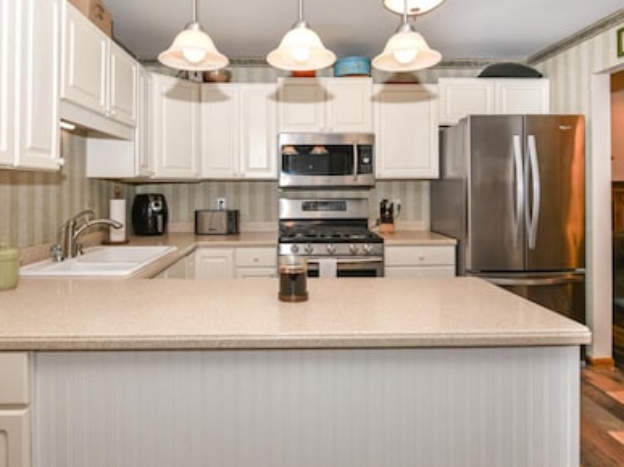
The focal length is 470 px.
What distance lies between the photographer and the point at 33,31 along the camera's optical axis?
1606 millimetres

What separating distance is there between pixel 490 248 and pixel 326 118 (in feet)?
5.10

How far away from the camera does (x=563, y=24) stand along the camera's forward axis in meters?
3.19

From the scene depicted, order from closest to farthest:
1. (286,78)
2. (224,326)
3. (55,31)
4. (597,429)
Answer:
1. (224,326)
2. (55,31)
3. (597,429)
4. (286,78)

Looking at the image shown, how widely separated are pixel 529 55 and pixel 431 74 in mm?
844

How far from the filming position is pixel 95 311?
4.84 ft

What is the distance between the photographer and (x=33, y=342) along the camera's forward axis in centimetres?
124

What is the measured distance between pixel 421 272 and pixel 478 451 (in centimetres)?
216

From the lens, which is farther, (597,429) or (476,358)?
(597,429)

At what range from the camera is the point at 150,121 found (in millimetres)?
3153

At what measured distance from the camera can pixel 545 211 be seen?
3201 mm

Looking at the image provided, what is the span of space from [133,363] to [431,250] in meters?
2.57

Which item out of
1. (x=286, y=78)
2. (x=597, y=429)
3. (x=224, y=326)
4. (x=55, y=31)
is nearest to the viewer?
(x=224, y=326)

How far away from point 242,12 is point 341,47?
1.06 meters

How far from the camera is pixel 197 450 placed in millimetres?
1329

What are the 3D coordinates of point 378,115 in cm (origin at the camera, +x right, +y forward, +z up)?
(53, 366, 96)

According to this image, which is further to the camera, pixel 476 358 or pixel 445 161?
pixel 445 161

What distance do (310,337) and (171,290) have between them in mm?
728

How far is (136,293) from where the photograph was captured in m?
1.72

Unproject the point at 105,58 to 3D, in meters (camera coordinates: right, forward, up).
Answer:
(-1.06, 2.29, 0.90)

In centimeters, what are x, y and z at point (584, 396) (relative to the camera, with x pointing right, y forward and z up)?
(166, 299, -98)

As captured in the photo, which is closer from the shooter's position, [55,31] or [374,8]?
[55,31]

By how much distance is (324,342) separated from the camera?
1.26m
